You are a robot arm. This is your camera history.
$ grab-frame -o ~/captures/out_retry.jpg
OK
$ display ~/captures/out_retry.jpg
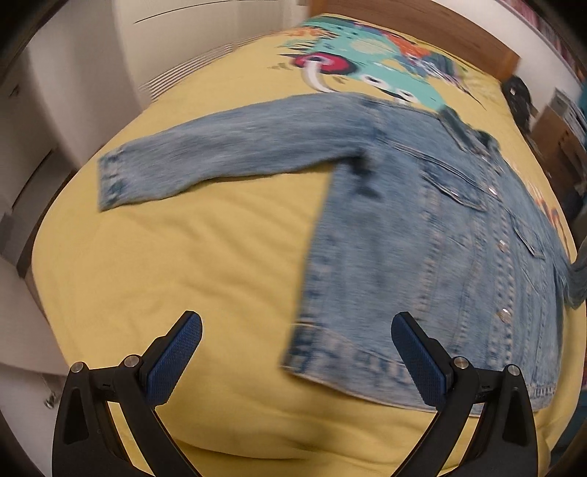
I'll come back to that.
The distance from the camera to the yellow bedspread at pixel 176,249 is 0.207 m.
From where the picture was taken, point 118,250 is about 0.204 m away.
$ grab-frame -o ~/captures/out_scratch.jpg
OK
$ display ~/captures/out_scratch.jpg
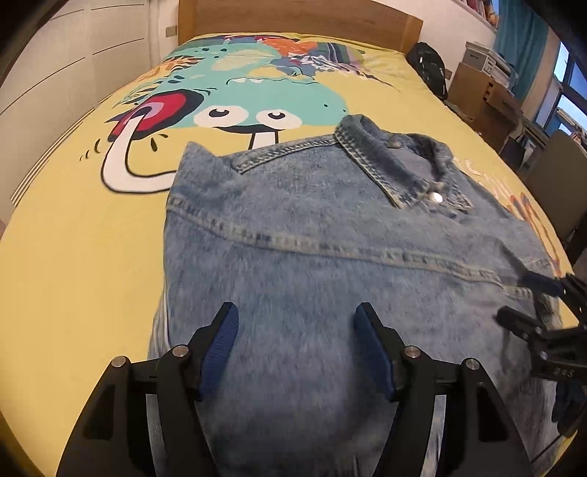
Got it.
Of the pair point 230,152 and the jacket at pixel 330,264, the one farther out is point 230,152.
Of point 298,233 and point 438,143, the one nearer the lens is point 298,233.
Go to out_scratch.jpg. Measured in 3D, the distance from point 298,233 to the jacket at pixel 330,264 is 0.031 m.
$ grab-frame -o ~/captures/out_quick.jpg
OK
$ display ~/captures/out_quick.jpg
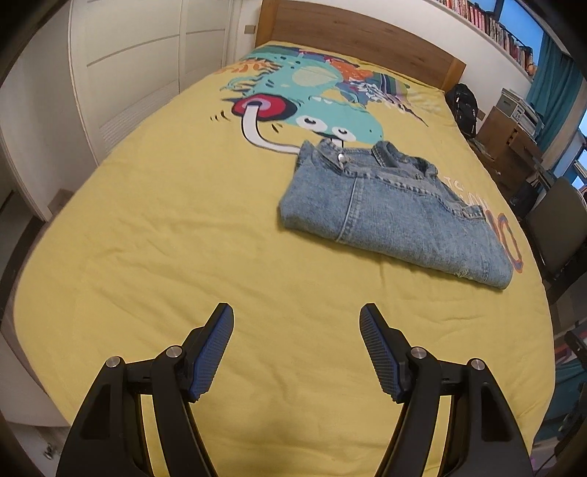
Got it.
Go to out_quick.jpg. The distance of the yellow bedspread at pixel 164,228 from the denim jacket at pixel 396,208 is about 0.366 m.
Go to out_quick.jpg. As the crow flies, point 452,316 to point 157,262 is 0.456 m.
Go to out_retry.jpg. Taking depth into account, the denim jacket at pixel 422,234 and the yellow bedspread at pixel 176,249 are 0.256 m apart.
